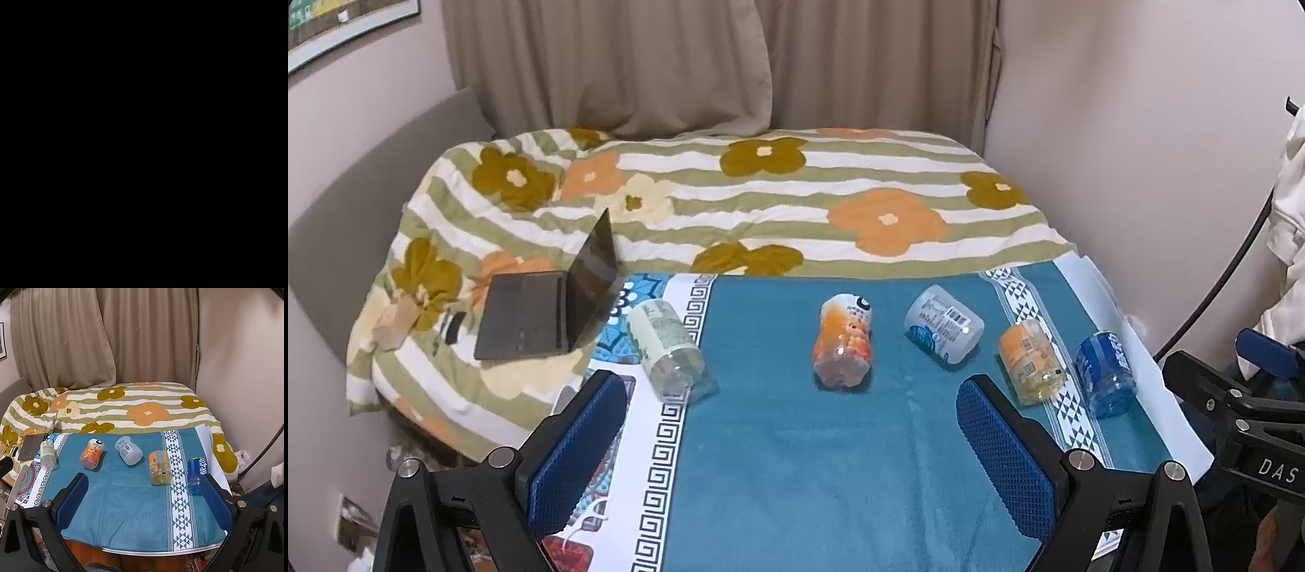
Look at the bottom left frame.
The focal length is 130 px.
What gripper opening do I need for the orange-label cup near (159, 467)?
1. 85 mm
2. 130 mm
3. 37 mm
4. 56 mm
4. 56 mm

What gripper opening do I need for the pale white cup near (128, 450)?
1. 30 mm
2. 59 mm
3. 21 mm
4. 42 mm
2. 59 mm

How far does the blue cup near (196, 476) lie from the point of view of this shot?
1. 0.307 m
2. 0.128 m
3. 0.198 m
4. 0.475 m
1. 0.307 m

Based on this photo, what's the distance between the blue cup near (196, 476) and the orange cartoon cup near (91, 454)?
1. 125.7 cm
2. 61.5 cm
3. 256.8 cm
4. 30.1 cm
4. 30.1 cm

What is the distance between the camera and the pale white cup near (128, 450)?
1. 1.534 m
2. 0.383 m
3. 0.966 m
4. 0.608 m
2. 0.383 m

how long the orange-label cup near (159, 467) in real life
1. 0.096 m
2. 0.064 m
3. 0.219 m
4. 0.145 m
1. 0.096 m

